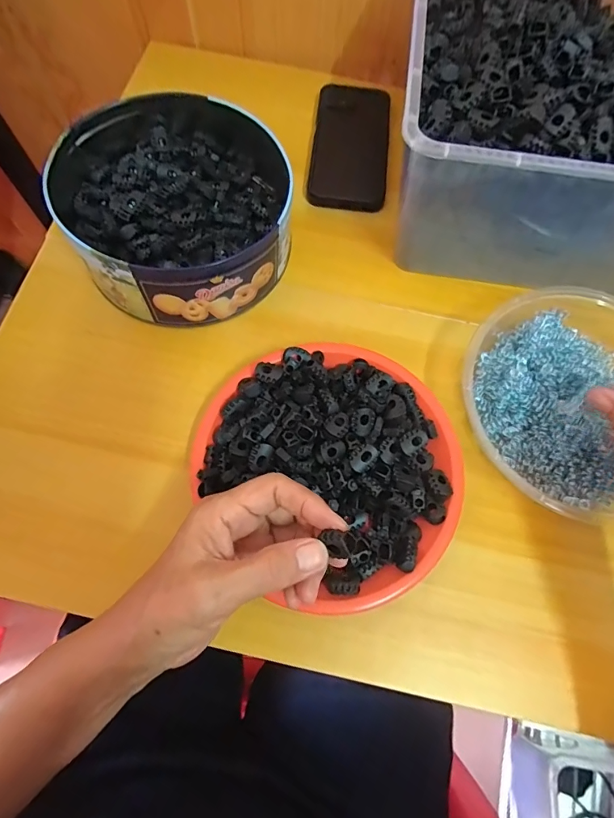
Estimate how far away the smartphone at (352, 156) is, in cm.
45.0
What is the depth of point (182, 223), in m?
0.35
